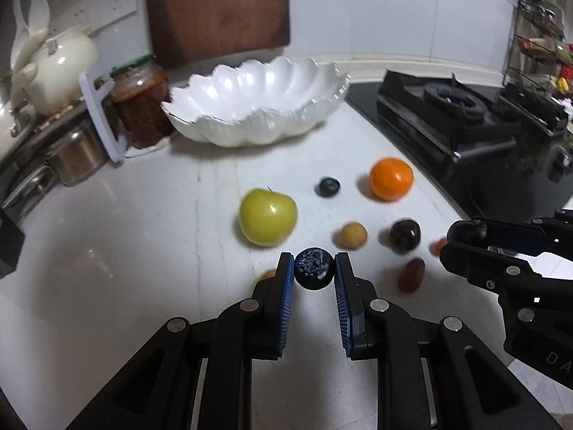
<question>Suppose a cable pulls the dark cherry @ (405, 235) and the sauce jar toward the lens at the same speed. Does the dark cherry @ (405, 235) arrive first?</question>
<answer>Yes</answer>
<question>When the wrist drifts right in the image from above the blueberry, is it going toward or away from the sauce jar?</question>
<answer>Away from</answer>
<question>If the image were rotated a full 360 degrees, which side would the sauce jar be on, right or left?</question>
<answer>Left</answer>
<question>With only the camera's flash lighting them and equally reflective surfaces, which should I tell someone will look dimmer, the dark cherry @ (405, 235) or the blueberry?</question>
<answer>The dark cherry</answer>
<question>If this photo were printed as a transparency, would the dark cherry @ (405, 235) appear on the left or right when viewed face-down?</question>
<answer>Left</answer>
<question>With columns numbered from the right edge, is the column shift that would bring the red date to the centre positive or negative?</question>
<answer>Positive</answer>
